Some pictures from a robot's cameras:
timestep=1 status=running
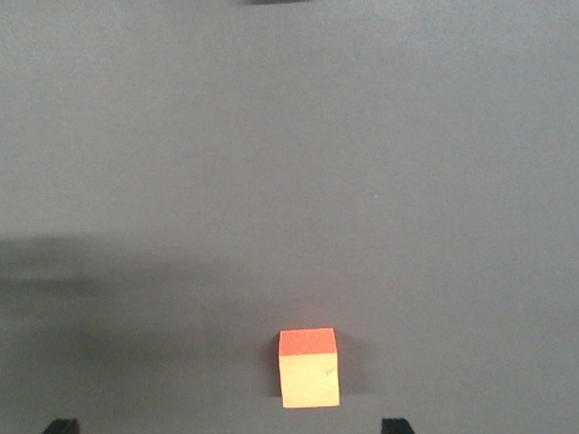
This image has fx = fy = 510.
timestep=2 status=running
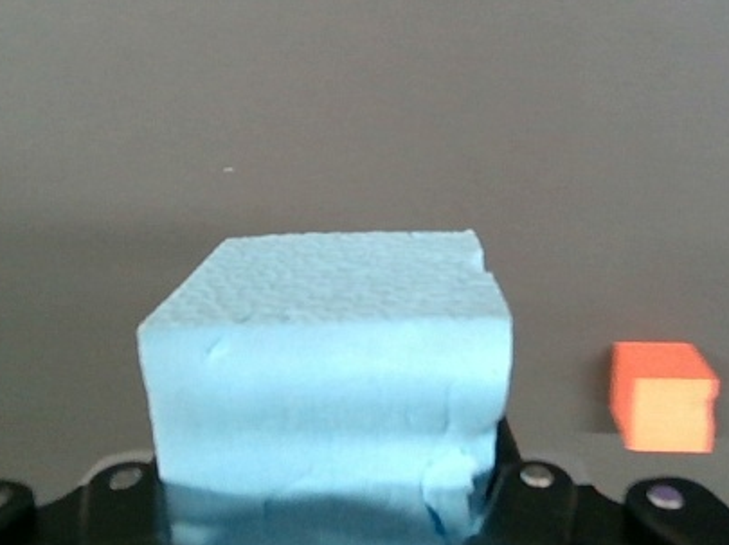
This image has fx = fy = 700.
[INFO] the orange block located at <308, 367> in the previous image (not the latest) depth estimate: 536 mm.
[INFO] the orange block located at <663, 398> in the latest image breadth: 85 mm.
